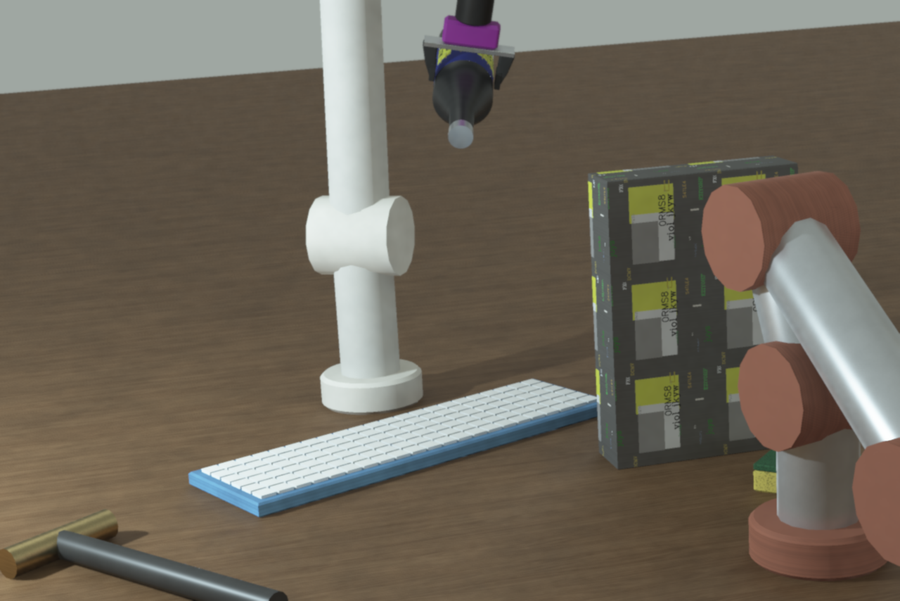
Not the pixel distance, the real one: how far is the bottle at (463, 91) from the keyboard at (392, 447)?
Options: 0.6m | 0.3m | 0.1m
0.6m
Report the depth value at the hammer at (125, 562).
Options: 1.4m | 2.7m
1.4m
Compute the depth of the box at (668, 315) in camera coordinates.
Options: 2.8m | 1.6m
1.6m
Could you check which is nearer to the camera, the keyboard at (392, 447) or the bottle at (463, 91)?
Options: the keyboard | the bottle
the keyboard
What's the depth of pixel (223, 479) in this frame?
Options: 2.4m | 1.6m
1.6m
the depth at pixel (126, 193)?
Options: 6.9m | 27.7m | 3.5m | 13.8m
3.5m
